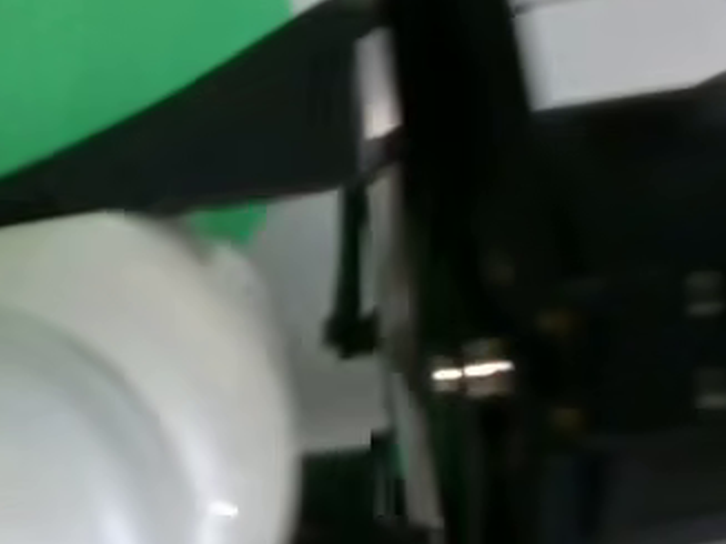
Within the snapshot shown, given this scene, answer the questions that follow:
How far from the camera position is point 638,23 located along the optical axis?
721 millimetres

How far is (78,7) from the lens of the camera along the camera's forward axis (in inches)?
22.17

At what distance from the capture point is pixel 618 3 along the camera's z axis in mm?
716

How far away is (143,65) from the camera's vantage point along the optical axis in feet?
1.982

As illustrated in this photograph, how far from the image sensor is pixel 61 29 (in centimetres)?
55.0

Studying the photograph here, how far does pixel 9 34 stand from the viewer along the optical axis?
519 mm

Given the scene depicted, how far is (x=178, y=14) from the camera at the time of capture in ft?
2.090
